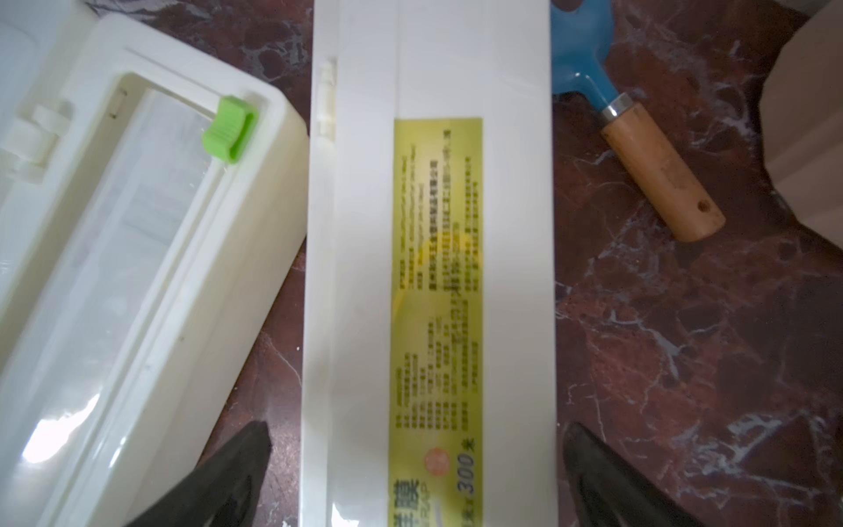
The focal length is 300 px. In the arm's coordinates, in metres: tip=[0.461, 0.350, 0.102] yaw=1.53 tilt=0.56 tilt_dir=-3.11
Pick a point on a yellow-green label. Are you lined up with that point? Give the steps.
Yellow-green label: pixel (437, 202)
Going straight down, the gripper lands at: (413, 434)
Gap right in the picture ≈ 0.008 m
Gap up in the picture ≈ 0.070 m
Picture right, in the arm's axes = (cos(yaw), sin(yaw)) = (cos(1.53), sin(1.53)) = (0.041, 0.999)
Picture up, in the arm's axes = (-sin(yaw), cos(yaw)) = (-0.999, 0.041)
Move = gap right × picture right + gap up × picture up = 0.008 × (0.041, 0.999) + 0.070 × (-0.999, 0.041) = (-0.070, 0.011) m
New position = tip + move = (0.461, 0.350) + (-0.070, 0.011) = (0.391, 0.361) m
Length of the move = √((-0.070)² + 0.011²) = 0.071 m
Lined up (within 0.02 m)? 0.071 ≥ 0.02, so no
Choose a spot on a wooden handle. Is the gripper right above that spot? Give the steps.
Wooden handle: pixel (671, 187)
Going straight down, the gripper lands at: (413, 434)
Gap right in the picture ≈ 0.140 m
Gap up in the picture ≈ 0.098 m
Picture right, in the arm's axes = (cos(yaw), sin(yaw)) = (cos(1.53), sin(1.53)) = (0.041, 0.999)
Picture up, in the arm's axes = (-sin(yaw), cos(yaw)) = (-0.999, 0.041)
Move = gap right × picture right + gap up × picture up = 0.140 × (0.041, 0.999) + 0.098 × (-0.999, 0.041) = (-0.092, 0.144) m
New position = tip + move = (0.461, 0.350) + (-0.092, 0.144) = (0.369, 0.494) m
Length of the move = √((-0.092)² + 0.144²) = 0.171 m
Lined up (within 0.02 m)? 0.171 ≥ 0.02, so no
